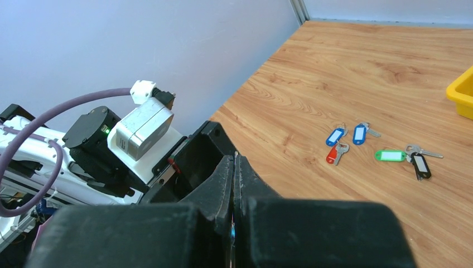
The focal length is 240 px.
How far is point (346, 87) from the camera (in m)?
0.59
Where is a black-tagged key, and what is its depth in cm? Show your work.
Location: (423, 171)
Opposite edges: (416, 152), (424, 178)
Apparent size = √((424 − 416)² + (178 − 152)²) = 27 px
True size ≈ 4.4 cm
Depth = focal length × true size ÷ apparent size = 240 × 4.4 ÷ 27 = 39.1 cm
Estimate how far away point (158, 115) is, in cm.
19.5
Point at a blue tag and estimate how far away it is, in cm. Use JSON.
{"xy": [360, 128], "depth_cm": 49.5}
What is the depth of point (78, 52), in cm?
61.8
